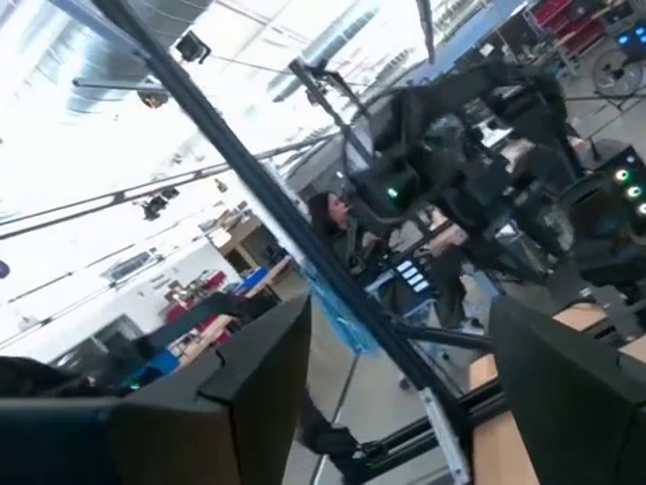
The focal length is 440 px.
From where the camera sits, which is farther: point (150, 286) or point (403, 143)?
point (150, 286)

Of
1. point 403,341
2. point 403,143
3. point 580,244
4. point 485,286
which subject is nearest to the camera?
point 403,143

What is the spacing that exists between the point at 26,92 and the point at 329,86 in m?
2.666

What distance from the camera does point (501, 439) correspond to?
661 millimetres

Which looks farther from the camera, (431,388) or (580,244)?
(431,388)

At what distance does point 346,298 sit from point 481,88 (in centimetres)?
38.0

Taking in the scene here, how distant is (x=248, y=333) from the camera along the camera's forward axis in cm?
8.3

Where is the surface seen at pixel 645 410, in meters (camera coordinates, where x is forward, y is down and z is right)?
(0.053, 0.022, 0.042)

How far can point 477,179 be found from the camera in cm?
45.3

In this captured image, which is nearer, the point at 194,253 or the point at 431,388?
the point at 431,388

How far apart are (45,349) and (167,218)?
1.751m

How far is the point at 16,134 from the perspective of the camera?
8.539ft

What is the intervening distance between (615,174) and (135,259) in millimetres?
4535

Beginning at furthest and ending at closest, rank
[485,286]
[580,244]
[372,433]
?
[372,433] → [485,286] → [580,244]

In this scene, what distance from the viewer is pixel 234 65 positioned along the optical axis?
4.198 meters

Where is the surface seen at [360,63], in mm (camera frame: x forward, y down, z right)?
(4626, -1904, 399)

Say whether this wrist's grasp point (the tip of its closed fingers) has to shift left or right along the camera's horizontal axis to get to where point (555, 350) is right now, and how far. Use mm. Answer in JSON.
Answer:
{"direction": "right", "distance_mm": 20}

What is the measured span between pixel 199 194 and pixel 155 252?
2.618 feet

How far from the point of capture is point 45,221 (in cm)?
296.3

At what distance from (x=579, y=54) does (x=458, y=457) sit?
5555 mm

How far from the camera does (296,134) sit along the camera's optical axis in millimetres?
4882

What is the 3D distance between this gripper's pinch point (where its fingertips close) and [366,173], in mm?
379

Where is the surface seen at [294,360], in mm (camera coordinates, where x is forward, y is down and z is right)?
(89, 24, -6)

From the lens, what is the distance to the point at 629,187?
227.7 centimetres

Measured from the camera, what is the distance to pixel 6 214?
306.4 cm

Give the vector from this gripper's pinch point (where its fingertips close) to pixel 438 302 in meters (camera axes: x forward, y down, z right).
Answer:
(2.384, 0.330, 0.649)

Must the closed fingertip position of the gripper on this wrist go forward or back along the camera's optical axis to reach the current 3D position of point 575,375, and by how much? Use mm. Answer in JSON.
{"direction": "back", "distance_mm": 41}
